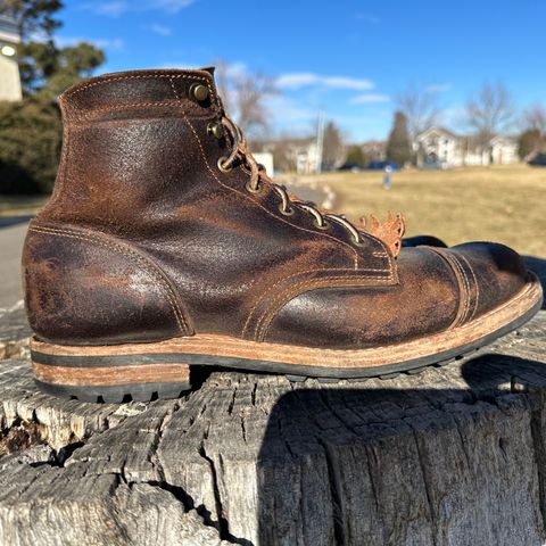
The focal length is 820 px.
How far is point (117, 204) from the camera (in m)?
0.464
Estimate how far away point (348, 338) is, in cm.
47.8
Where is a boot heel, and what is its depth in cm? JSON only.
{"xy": [108, 372], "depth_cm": 46.9}
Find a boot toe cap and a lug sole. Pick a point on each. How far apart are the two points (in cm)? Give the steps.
Boot toe cap: pixel (489, 274), depth ≈ 50.9 cm
Lug sole: pixel (258, 356), depth ≈ 47.5 cm
Gap across the image ≈ 15.0 cm
Depth gap = 50.9 - 47.5 = 3.4 cm
Straight-line distance = sqrt(gap across the image^2 + depth gap^2) = sqrt(15.0^2 + 3.4^2) = 15.4 cm
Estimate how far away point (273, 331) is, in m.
0.477
